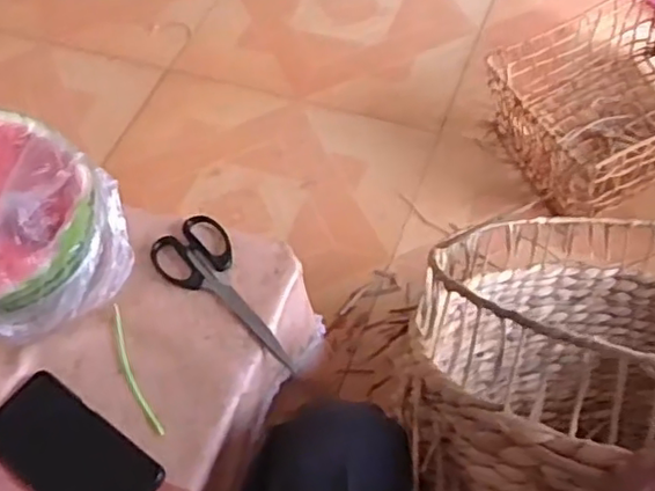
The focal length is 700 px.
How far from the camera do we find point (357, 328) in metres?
1.099

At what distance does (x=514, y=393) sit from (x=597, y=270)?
0.205 metres

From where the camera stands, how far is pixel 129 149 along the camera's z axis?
1.294 metres

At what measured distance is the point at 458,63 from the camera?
142.3cm

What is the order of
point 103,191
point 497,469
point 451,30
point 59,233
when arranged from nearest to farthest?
1. point 497,469
2. point 59,233
3. point 103,191
4. point 451,30

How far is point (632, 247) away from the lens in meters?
0.891

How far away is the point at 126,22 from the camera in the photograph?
1.575 meters

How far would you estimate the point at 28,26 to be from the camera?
159.3 centimetres

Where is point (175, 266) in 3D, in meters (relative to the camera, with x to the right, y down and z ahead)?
(-0.149, 0.021, 0.702)

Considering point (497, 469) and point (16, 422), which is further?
point (16, 422)

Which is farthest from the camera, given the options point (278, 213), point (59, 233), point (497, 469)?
point (278, 213)

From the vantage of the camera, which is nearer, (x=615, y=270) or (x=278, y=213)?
(x=615, y=270)

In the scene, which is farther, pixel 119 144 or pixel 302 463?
pixel 119 144

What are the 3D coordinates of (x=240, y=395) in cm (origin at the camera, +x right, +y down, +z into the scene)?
(-7.8, 13.4, 63.2)

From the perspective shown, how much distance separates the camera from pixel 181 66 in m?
1.504

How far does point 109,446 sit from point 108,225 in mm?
195

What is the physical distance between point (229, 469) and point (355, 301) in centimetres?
52.6

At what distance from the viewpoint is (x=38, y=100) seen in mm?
1407

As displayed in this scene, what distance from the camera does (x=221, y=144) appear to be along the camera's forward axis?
1.301 meters

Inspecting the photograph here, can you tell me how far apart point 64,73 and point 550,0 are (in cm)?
105.0

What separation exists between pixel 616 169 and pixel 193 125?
0.731m

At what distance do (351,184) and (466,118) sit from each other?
27.1 cm

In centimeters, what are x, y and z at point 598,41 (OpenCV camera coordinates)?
(49.5, -37.2, 126.4)
